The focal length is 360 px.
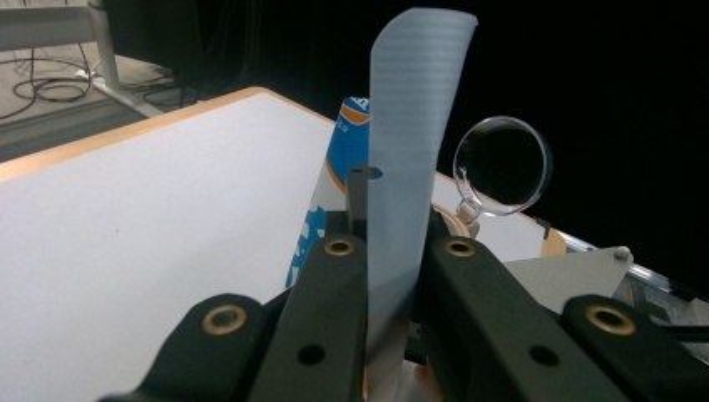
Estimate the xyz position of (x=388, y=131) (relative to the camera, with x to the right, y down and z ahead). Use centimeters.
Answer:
(0.7, -1.4, 7.1)

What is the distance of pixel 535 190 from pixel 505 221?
0.779 feet

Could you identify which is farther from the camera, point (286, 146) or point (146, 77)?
point (146, 77)

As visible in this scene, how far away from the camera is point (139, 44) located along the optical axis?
5.764 feet

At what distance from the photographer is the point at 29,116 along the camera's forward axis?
1.475m

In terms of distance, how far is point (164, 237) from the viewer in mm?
347

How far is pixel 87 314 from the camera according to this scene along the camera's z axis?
274 mm

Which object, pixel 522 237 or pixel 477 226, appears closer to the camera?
pixel 477 226

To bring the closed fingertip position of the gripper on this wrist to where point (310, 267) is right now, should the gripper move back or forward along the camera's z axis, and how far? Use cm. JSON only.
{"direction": "back", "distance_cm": 3.9}

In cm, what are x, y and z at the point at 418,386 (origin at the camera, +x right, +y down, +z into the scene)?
(5.0, 14.5, 28.3)

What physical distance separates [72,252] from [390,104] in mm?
355

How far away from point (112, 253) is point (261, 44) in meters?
1.442

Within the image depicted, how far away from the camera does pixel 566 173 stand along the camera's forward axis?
1.195m

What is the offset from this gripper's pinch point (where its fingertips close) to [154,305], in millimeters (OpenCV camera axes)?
(-171, 82, 180)

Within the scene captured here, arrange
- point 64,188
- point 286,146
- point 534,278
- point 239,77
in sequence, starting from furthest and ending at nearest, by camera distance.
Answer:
point 239,77, point 286,146, point 64,188, point 534,278

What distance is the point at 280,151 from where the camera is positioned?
1.654ft

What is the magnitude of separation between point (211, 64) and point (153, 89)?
389mm

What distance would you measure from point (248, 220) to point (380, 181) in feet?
1.113

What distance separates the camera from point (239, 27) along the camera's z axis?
1548mm

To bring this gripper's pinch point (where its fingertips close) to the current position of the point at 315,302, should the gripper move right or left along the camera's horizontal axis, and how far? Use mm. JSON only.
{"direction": "left", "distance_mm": 17}

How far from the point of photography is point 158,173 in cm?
41.4

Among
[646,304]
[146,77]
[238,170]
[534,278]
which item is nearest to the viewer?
[534,278]

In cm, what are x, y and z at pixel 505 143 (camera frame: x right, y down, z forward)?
(12.1, -4.7, 29.1)

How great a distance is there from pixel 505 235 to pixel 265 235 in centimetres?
30.4

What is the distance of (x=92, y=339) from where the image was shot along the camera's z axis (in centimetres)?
26.1

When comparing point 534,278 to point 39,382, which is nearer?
point 534,278

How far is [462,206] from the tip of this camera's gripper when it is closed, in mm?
223
